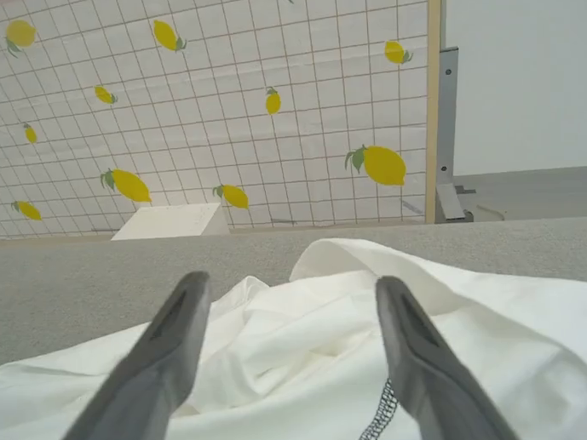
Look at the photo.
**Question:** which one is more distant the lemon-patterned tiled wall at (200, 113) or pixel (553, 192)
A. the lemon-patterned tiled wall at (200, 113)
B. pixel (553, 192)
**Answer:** B.

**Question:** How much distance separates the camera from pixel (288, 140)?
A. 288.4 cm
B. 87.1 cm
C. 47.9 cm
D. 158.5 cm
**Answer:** B.

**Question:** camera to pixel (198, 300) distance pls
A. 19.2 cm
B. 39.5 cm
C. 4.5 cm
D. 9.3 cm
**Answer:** D.

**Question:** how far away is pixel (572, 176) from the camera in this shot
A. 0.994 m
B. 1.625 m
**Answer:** A.

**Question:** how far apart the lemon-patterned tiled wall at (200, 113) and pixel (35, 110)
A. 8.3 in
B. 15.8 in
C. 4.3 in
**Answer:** B.

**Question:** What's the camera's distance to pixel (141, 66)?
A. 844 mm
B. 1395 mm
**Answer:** A.

